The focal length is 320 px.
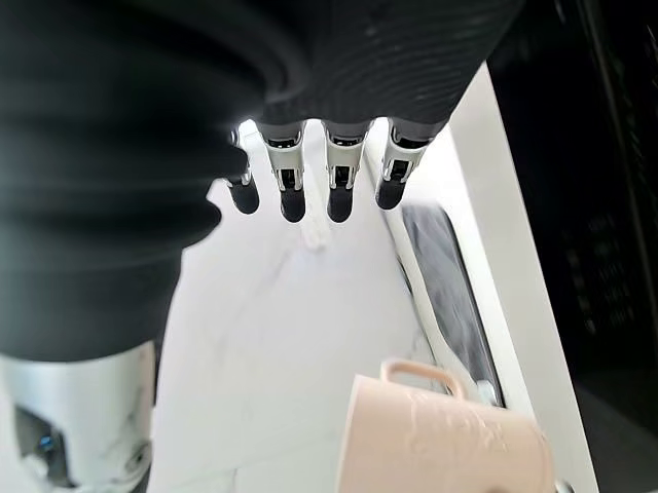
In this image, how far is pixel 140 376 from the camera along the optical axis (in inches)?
2.76

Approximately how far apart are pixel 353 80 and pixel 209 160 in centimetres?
3.7

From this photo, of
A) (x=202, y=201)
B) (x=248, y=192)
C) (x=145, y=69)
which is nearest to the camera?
(x=145, y=69)

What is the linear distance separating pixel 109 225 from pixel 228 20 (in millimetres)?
36

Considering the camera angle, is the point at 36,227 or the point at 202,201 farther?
the point at 202,201

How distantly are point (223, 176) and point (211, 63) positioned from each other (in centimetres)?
2.2

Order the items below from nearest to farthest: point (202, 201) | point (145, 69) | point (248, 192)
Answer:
1. point (145, 69)
2. point (202, 201)
3. point (248, 192)

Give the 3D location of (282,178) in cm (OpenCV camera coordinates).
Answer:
(-1.5, -4.2, 16.1)

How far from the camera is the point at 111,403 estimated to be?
0.217ft

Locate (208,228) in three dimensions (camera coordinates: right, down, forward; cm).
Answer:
(-2.3, -0.7, 7.1)

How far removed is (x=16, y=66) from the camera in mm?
38

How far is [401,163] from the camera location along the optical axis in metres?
0.154

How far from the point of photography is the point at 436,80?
0.071 metres

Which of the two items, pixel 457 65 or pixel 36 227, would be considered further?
pixel 457 65

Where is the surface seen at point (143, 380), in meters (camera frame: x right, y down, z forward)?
(-0.037, 0.026, 0.071)

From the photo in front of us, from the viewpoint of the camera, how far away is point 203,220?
6.7 centimetres

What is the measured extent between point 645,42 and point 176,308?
36.97 inches

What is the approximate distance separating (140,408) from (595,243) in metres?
0.418

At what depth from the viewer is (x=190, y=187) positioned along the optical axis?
6.1 centimetres

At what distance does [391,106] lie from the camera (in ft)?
0.263

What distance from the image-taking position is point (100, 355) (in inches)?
2.41

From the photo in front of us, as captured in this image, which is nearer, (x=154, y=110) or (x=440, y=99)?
(x=154, y=110)

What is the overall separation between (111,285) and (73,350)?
0.048ft
